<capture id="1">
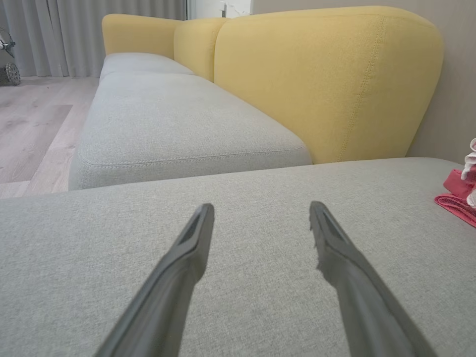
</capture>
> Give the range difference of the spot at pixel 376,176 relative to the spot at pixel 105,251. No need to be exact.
7 inches
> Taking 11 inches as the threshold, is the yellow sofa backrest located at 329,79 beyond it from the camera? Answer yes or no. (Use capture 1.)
yes
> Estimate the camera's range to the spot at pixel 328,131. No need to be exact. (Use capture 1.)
25 inches
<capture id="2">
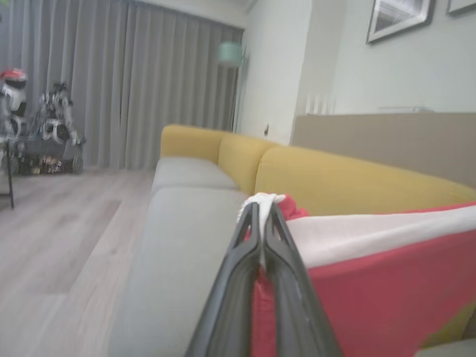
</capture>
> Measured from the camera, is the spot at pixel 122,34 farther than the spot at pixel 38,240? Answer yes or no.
yes
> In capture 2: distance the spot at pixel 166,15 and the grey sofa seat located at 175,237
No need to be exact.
134 inches
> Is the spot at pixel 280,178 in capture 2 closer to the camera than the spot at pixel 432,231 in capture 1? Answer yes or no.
no
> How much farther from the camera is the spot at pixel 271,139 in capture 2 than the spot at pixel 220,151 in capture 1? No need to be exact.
63 inches
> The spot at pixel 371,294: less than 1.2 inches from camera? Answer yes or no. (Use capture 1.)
no
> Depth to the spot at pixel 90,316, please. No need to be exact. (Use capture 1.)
7 inches
